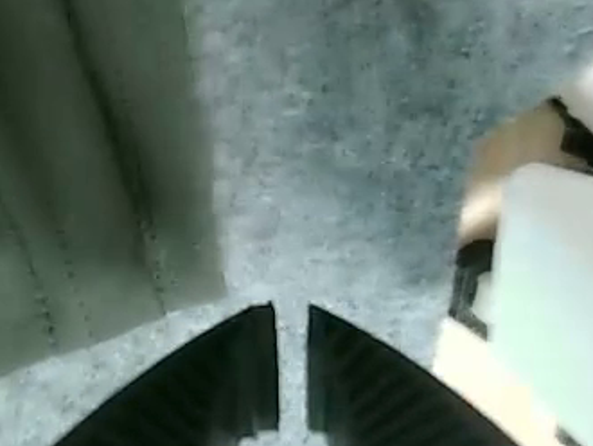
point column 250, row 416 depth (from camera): 12.3cm
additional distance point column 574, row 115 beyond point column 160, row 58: 3.2cm
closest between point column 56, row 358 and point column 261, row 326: point column 261, row 326
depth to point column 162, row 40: 13.6cm
